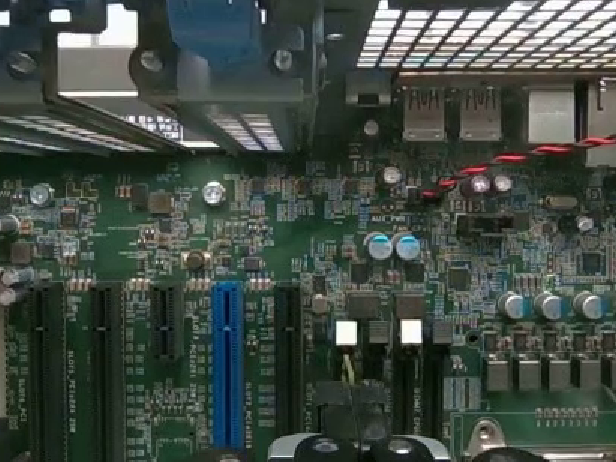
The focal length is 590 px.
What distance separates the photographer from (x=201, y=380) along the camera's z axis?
20.5 cm

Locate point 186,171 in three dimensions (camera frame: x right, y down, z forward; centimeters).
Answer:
(-4.1, -2.0, 20.1)

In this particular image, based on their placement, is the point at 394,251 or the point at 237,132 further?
the point at 394,251

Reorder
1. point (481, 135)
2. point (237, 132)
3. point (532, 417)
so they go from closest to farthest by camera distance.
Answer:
point (237, 132) → point (481, 135) → point (532, 417)

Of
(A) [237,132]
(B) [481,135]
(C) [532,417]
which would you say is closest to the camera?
(A) [237,132]

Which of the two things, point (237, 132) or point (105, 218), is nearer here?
point (237, 132)

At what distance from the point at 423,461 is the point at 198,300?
0.119m

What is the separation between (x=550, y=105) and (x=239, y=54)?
119 mm

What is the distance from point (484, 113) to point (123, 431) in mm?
160

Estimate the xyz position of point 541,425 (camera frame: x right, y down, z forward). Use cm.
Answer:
(8.1, 6.7, 20.5)

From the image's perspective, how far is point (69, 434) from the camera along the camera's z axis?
206mm

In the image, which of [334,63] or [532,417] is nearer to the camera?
[334,63]

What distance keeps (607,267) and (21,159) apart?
204mm

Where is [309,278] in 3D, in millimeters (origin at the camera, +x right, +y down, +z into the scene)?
(1, 16, 203)

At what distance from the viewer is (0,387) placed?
200 millimetres

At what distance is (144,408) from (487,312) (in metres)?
0.122

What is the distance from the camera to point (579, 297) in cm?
19.9

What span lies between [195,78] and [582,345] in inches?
6.68

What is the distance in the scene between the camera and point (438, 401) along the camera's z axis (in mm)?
202

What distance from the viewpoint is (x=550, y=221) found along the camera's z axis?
0.661 feet

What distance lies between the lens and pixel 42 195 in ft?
0.655

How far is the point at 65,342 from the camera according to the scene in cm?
20.3

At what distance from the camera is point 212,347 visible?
0.204m
